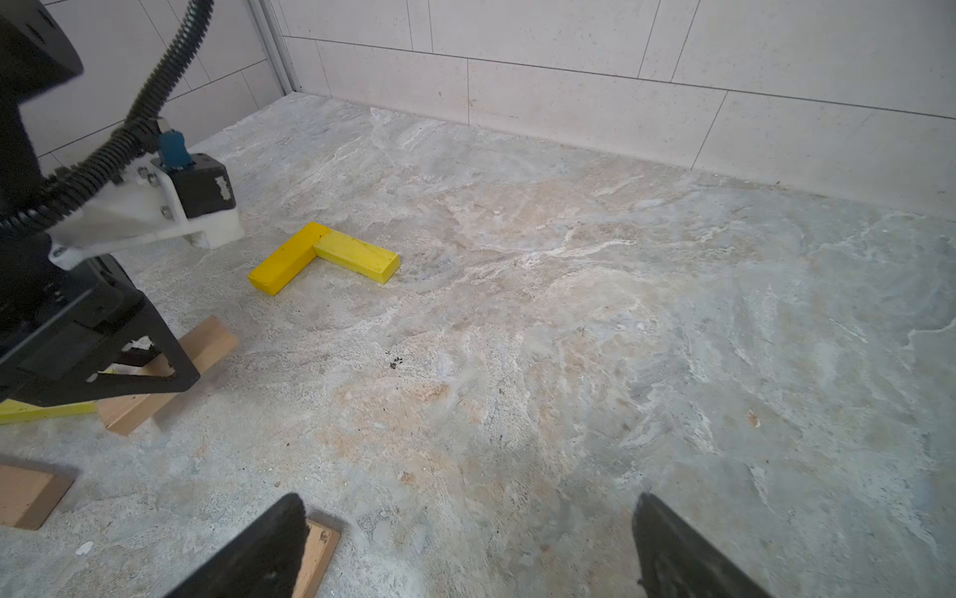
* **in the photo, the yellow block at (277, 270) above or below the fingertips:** above
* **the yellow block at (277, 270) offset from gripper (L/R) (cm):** left: 18.5
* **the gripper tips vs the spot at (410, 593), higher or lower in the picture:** higher
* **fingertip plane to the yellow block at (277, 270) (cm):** 24.9
